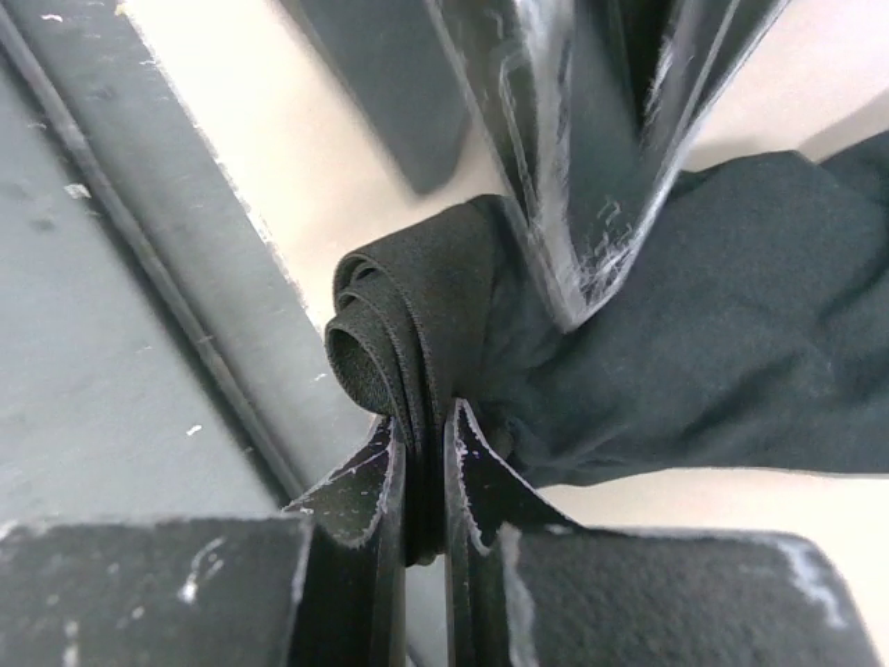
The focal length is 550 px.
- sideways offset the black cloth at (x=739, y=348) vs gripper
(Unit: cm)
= right 8.9
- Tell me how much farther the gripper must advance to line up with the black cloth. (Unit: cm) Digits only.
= 1.8
